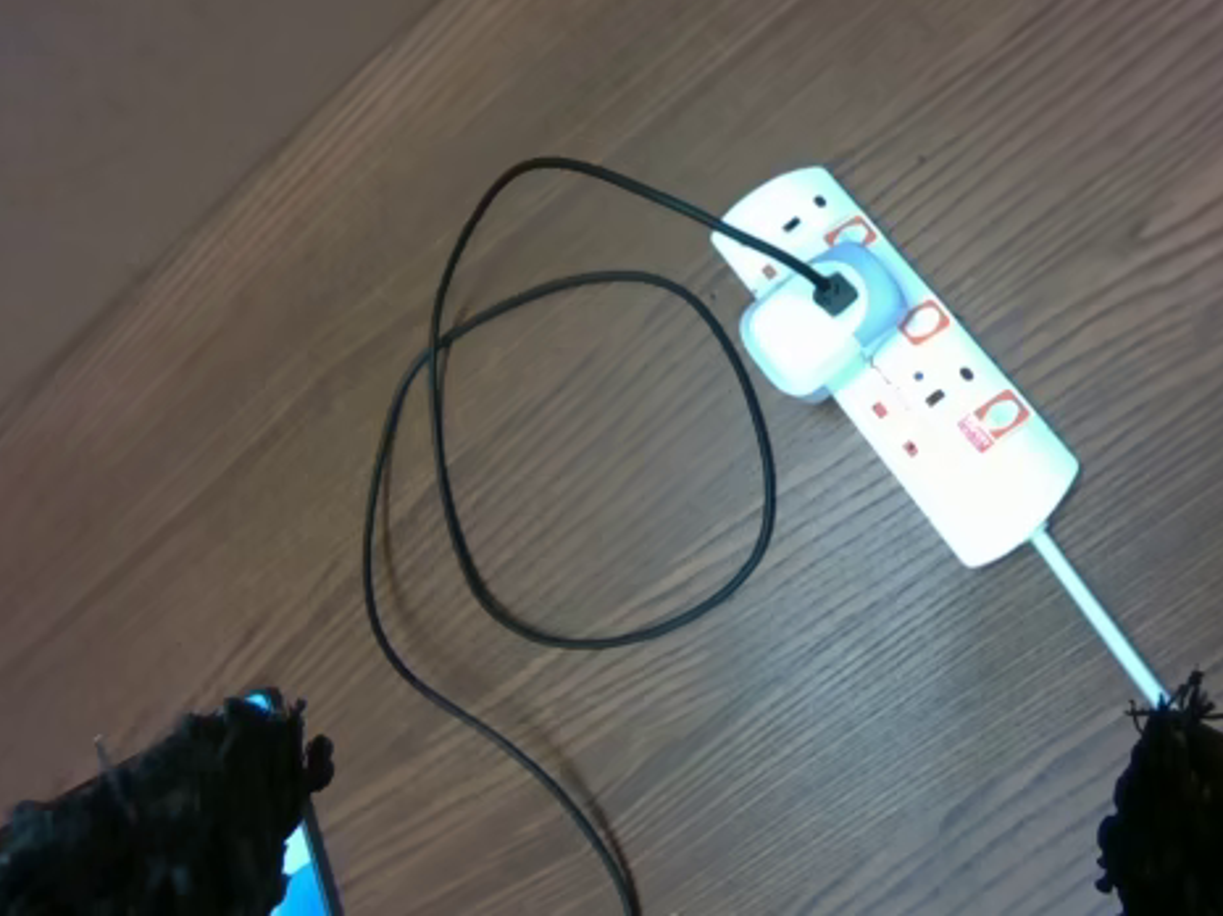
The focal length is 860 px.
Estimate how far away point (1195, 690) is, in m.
0.355
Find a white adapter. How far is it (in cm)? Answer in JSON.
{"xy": [800, 343], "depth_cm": 37.2}
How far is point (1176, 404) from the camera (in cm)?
37.2
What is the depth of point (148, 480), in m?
0.554
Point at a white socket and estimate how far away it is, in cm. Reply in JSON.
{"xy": [940, 417], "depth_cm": 37.6}
